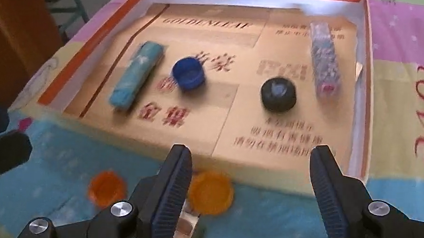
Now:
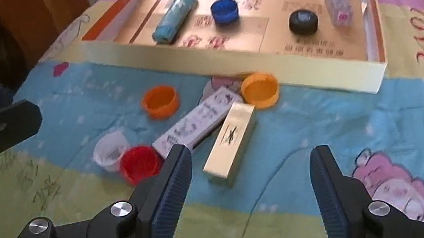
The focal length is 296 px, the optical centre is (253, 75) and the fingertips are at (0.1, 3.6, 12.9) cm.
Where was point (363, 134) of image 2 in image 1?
out of view
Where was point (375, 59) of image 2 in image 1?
[359, 153]
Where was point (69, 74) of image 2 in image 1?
[32, 131]
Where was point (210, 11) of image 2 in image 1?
[172, 73]
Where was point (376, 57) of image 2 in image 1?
[360, 149]
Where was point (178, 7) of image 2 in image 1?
[139, 64]
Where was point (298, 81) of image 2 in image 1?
[259, 181]
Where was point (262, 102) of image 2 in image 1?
[212, 206]
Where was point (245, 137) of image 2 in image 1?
out of view
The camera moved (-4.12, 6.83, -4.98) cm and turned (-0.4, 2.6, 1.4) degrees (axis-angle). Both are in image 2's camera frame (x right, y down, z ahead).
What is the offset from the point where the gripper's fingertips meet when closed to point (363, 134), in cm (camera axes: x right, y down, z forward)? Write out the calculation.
Same point in image 1: out of view, so can't triangulate
Depth ~ 20.5 cm
Right of the camera ~ 8.1 cm
Down from the camera ~ 4.4 cm
From the fingertips = (right, down, depth) - fingertips = (8.1, 4.4, 20.5) - (0.1, 3.6, 12.9) = (8.0, 0.8, 7.6) cm
Between the fingers? no
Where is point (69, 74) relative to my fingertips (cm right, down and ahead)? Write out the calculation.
Same point in image 1: (32, 131)
Lens distortion: too large to triangulate
Depth ~ 28.6 cm
Right of the camera ~ -20.7 cm
Down from the camera ~ -0.2 cm
From the fingertips = (right, down, depth) - fingertips = (-20.7, -0.2, 28.6) - (0.1, 3.6, 12.9) = (-20.8, -3.8, 15.7) cm
Between the fingers? no
